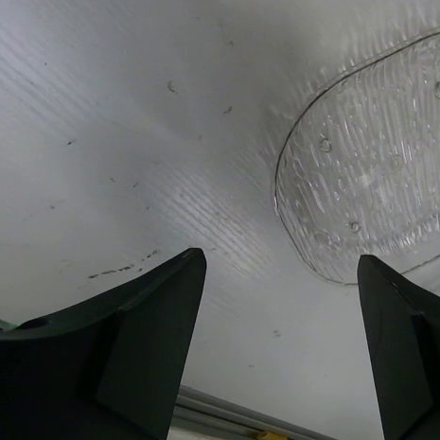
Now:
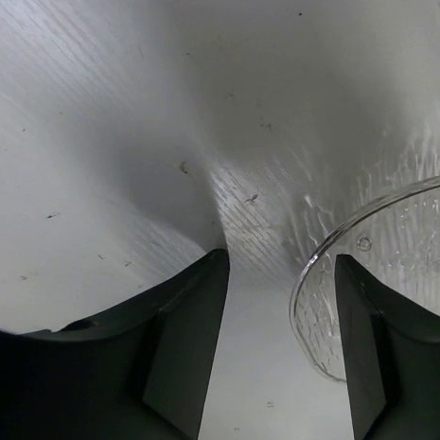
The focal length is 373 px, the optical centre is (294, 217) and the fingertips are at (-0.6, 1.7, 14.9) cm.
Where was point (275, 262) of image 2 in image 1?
[255, 171]
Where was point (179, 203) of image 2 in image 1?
[171, 121]
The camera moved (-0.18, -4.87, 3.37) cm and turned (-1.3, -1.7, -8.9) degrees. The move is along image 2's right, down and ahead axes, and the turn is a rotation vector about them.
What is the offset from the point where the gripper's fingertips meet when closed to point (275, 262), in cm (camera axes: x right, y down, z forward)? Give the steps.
Same point in image 1: (255, 171)
Lens distortion: small
Without the rotation = (255, 171) rotated by (1.3, 1.7, 8.9) degrees = (274, 158)
Disparity in y = 158 − 262 = -104 px
Pixels from centre = 158 − 217 = -59 px
Depth = (focal length × move down − pixels from centre × move ahead) ÷ disparity = (373 × (-4.87) − (-59) × 3.37) ÷ (-104) = (-1816.51 − (-198.83)) ÷ (-104) = -1617.68 ÷ (-104) = 15.6 cm
Right of the camera = (x − centre x) × depth ÷ focal length = (275 − 294) × 15.6 ÷ 373 = -0.8 cm
Down from the camera = (y − centre y) × depth ÷ focal length = (262 − 217) × 15.6 ÷ 373 = 1.9 cm
Offset = (right, down, depth) − fingertips = (-0.8, 1.9, 15.6) − (-0.6, 1.7, 14.9) = (-0.2, 0.2, 0.7) cm
Between the fingers? yes
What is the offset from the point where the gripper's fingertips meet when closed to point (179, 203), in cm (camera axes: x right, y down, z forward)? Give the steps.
Same point in image 1: (171, 121)
Lens distortion: small
Without the rotation = (171, 121) rotated by (1.3, 1.7, 8.9) degrees = (199, 96)
Disparity in y = 96 − 203 = -107 px
Pixels from centre = 96 − 217 = -121 px
Depth = (focal length × move down − pixels from centre × move ahead) ÷ disparity = (373 × (-4.87) − (-121) × 3.37) ÷ (-107) = (-1816.51 − (-407.77)) ÷ (-107) = -1408.74 ÷ (-107) = 13.2 cm
Right of the camera = (x − centre x) × depth ÷ focal length = (179 − 294) × 13.2 ÷ 373 = -4.1 cm
Down from the camera = (y − centre y) × depth ÷ focal length = (203 − 217) × 13.2 ÷ 373 = -0.5 cm
Offset = (right, down, depth) − fingertips = (-4.1, -0.5, 13.2) − (-0.6, 1.7, 14.9) = (-3.5, -2.2, -1.7) cm
Between the fingers? no
